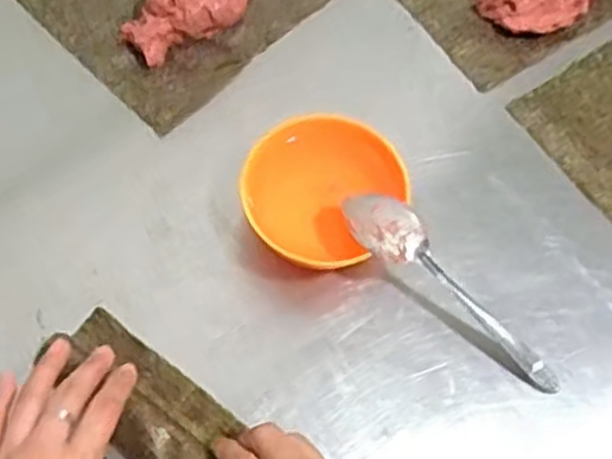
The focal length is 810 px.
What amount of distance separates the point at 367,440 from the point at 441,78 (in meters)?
0.274

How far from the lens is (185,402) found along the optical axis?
0.491 meters

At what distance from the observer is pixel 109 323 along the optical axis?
509mm

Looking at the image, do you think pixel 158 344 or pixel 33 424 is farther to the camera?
pixel 158 344

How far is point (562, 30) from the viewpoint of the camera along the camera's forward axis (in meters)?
0.632

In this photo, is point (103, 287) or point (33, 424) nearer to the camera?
point (33, 424)

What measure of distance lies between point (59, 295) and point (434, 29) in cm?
34.5

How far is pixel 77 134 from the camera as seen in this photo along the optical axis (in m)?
0.570

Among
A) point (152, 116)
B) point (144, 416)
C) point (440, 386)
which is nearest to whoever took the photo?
point (144, 416)

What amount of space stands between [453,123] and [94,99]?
0.850ft

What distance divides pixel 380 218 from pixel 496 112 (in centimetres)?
15.1

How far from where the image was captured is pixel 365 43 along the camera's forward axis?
628mm

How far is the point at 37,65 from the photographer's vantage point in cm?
59.3

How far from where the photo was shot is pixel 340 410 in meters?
0.503

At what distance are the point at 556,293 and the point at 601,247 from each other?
0.047 meters

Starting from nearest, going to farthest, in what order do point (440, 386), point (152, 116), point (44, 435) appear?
point (44, 435)
point (440, 386)
point (152, 116)

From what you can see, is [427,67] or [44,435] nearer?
[44,435]

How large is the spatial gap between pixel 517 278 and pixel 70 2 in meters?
0.385

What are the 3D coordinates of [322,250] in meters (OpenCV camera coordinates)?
(0.010, 0.014, 0.533)

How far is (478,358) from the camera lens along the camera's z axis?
0.528 m

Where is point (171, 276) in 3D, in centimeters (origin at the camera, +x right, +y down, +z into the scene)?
(-8.9, 3.1, 52.6)

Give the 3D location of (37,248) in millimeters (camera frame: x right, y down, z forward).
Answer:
(-181, 12, 531)

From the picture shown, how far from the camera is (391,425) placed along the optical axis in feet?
1.649
